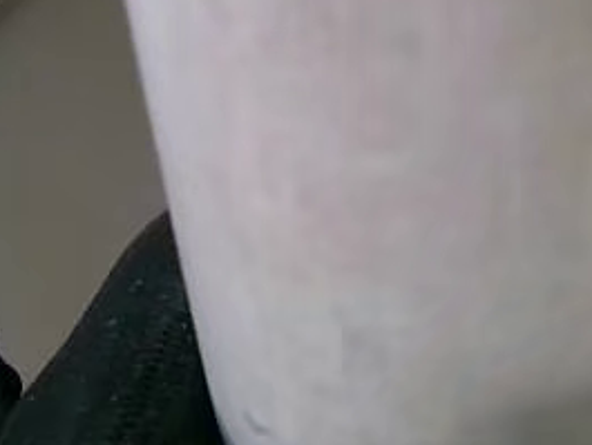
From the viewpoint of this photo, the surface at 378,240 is 51mm away.
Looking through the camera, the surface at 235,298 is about 57mm away.
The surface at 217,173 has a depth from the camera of 53mm.
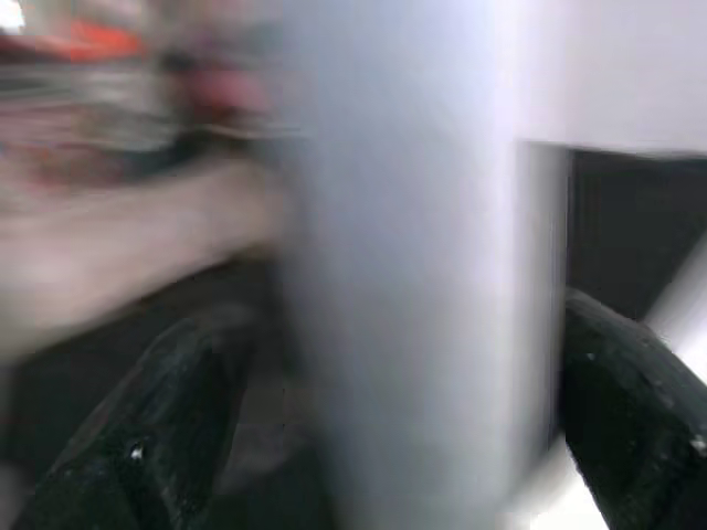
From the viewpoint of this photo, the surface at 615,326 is 68mm away.
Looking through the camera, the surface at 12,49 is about 805mm away.
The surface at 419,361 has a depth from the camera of 65mm.
